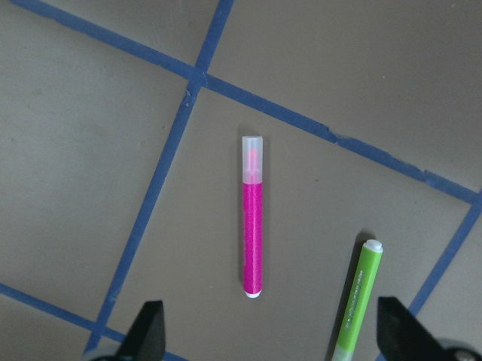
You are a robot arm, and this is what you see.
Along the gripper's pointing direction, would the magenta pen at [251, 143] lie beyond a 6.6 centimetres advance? Yep
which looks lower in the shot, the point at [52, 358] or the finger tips The point at [52, 358]
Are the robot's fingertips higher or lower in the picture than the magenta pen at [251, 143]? Lower
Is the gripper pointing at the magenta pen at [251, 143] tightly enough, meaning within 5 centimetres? Nope
